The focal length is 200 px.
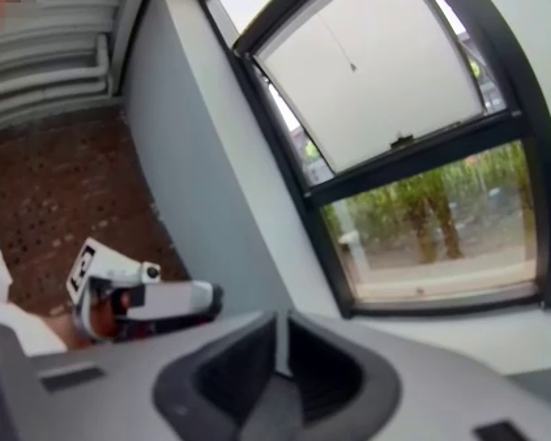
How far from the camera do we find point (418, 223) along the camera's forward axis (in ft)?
2.615

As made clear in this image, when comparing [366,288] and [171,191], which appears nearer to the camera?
[366,288]

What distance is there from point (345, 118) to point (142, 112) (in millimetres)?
1346

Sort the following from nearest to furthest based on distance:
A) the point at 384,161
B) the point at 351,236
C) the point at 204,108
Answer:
1. the point at 384,161
2. the point at 204,108
3. the point at 351,236

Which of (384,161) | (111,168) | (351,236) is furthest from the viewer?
(111,168)

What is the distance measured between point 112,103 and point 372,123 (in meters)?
2.130

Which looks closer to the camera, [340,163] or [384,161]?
[384,161]

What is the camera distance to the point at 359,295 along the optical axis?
100.2 centimetres

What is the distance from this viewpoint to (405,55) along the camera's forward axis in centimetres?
57.3

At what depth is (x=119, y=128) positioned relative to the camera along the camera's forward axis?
4.586 ft

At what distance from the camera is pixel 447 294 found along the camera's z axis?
68.0cm

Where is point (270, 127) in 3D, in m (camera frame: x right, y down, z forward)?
(-0.021, -0.423, 0.838)

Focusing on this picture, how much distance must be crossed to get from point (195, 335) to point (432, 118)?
107.3cm

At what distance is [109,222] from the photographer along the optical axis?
123.7 cm

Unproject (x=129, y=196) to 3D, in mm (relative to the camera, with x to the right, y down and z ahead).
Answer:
(-1185, -194, 1384)

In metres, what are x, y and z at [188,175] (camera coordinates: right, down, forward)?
(-0.444, -0.230, 0.944)

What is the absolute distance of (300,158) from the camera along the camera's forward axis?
3.017 ft

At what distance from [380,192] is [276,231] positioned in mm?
532

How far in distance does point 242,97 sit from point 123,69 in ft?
4.653

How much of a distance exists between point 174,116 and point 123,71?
117.8 cm

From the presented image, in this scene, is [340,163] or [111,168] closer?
[340,163]

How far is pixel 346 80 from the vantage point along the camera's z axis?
0.760 metres

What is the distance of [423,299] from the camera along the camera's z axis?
0.740 m
